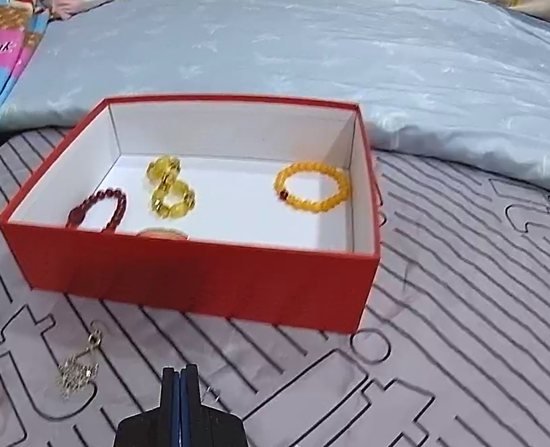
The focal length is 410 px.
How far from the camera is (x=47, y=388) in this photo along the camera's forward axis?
0.669 feet

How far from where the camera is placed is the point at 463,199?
0.35 meters

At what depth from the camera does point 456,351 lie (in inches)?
9.37

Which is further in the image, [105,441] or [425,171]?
[425,171]

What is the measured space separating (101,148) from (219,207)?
5.09 inches

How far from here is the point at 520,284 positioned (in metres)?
0.28

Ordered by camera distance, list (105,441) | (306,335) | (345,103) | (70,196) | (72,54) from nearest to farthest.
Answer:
(105,441) → (306,335) → (70,196) → (345,103) → (72,54)

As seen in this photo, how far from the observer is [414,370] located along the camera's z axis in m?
0.23

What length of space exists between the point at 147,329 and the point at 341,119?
0.23 m

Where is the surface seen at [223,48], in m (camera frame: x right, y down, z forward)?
(-0.060, -0.241, 0.533)

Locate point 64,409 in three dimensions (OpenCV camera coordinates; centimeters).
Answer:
(-11.6, 10.4, 19.6)

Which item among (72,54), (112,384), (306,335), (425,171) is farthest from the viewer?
(72,54)

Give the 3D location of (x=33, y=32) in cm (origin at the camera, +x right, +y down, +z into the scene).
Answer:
(-42.6, -38.2, 63.4)

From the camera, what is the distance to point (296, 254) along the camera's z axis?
205 millimetres

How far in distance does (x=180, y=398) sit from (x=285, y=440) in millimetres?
120

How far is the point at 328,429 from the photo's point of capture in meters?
0.20

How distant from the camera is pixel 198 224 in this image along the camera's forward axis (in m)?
0.32

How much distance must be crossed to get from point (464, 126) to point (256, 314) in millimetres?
303

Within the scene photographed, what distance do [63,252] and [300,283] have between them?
0.14 meters

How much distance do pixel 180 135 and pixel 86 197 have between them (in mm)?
104

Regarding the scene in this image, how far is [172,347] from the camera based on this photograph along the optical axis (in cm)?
23.3

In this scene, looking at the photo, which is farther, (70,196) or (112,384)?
(70,196)

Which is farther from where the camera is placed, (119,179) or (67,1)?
(67,1)
